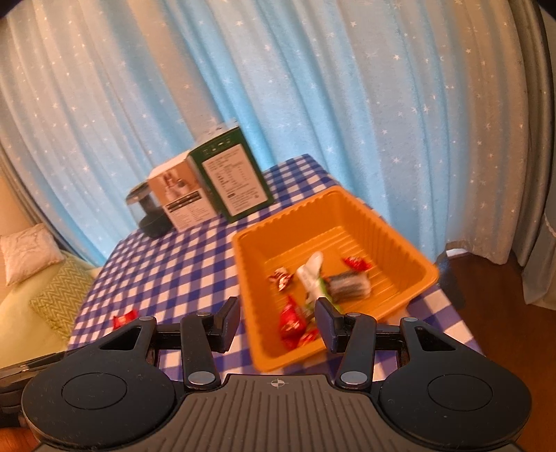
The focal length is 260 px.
Guess how far the point at (410,354) is from the lens.
Answer:
It's roughly 6.3 cm from the lens.
How much farther than the point at (421,279) is the point at (301,34) from the camera?
Answer:
Depth difference is 36.1 cm.
Distance of the point at (230,166) from the lens?
Answer:
Depth: 54.6 cm.
What is the distance between the camera and the point at (326,20)?
Answer:
The camera is 54.0 cm from the point at (326,20).
What's the camera depth reading for the point at (388,140)?
Answer:
About 75.8 cm from the camera.
What's the z-distance of the point at (352,296) from the camera?
Answer:
That's 32.0 cm.
Based on this photo, what's the distance between the point at (230,166) and the point at (301,34)?
Answer:
I get 50.5 cm.
